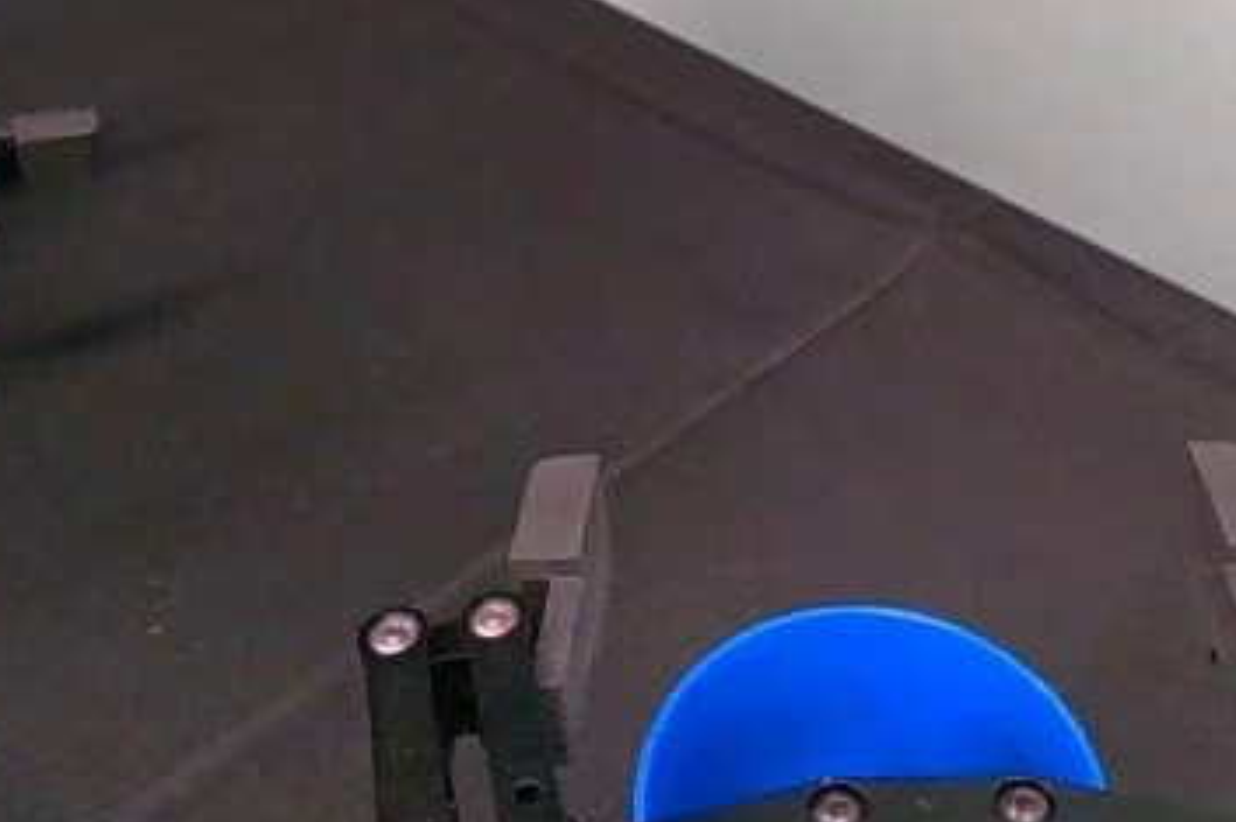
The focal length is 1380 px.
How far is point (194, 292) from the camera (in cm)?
41.9
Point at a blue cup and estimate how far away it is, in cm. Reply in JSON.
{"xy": [863, 725], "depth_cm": 21.9}
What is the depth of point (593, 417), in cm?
38.9
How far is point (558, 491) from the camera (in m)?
0.18
